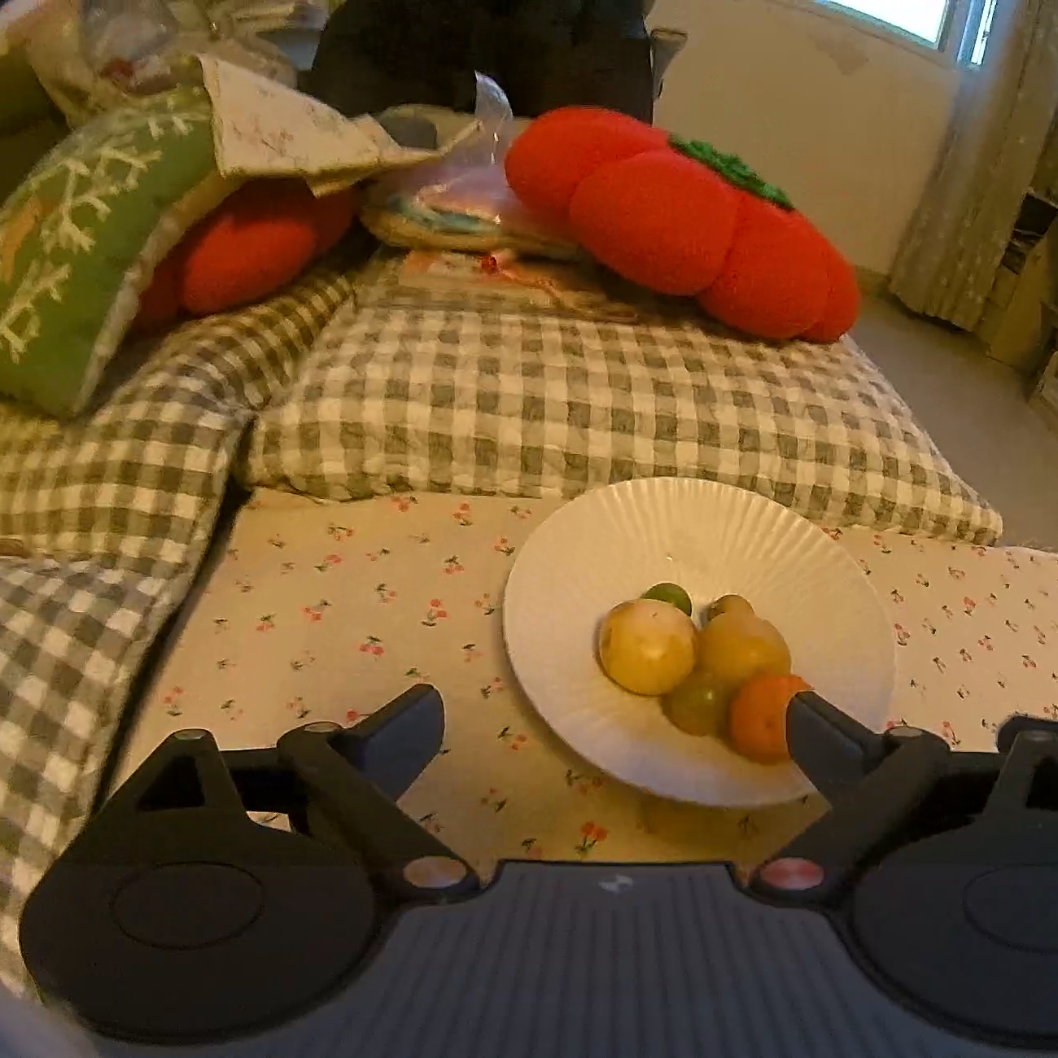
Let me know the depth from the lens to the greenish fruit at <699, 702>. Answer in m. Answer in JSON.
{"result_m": 0.276}
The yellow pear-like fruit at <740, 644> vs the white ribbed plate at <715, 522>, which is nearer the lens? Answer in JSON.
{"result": "yellow pear-like fruit"}
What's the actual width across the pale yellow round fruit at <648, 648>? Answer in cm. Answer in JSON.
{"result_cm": 4.8}
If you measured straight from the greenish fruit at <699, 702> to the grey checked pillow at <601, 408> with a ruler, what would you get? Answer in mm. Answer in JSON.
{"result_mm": 214}
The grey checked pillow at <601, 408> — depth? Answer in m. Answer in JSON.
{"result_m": 0.400}
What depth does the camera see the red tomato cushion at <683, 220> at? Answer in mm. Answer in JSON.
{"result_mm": 413}
